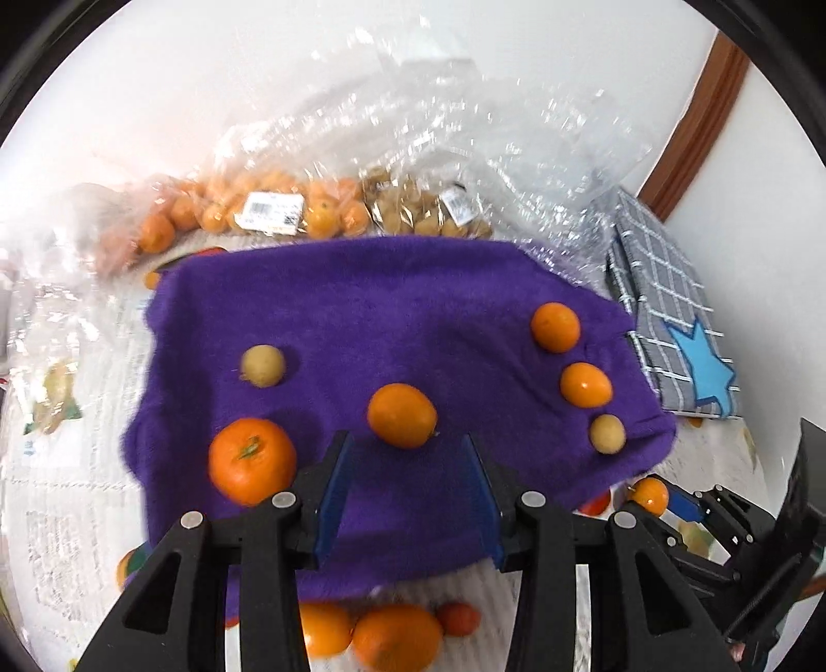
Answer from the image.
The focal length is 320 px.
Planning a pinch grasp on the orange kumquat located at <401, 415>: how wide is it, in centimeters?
3.7 cm
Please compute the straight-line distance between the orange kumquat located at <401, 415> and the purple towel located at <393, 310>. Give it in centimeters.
9.5 cm
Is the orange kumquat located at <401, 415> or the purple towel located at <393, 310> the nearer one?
The orange kumquat
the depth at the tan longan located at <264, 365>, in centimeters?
16.5 cm
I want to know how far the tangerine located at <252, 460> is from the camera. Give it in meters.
0.121 m
